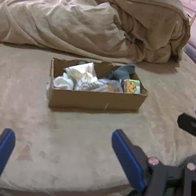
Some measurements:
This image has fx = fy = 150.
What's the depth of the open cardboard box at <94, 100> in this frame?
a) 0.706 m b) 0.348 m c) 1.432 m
b)
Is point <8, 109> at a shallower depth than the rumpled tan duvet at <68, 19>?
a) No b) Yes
b)
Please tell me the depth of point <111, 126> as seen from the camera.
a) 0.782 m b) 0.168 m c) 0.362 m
c)
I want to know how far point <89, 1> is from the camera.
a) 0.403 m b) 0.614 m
b)
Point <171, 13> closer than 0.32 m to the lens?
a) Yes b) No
b)
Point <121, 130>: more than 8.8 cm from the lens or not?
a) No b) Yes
b)
